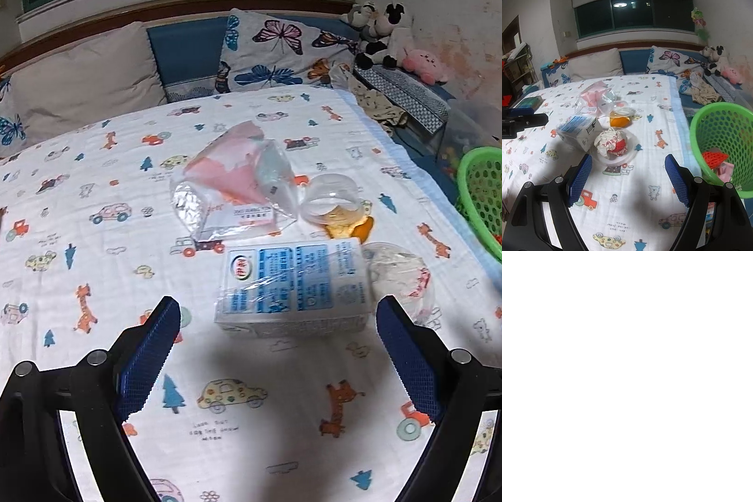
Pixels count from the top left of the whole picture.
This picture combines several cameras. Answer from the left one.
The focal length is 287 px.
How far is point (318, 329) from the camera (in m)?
0.192
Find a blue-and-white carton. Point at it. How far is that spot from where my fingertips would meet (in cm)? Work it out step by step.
Where the fingertips would meet: at (275, 298), depth ≈ 13.1 cm
Blue-and-white carton: at (293, 286), depth ≈ 19.4 cm
Forward = object depth - fingertip depth = 19.4 - 13.1 = 6.3 cm
Right of the fingertips ≈ 1.2 cm
Down from the fingertips ≈ 0.8 cm
Total distance = √(forward² + right² + down²) = √(6.3² + 1.2² + 0.8²) = 6.5 cm
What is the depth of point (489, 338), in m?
0.214
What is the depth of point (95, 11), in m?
1.086
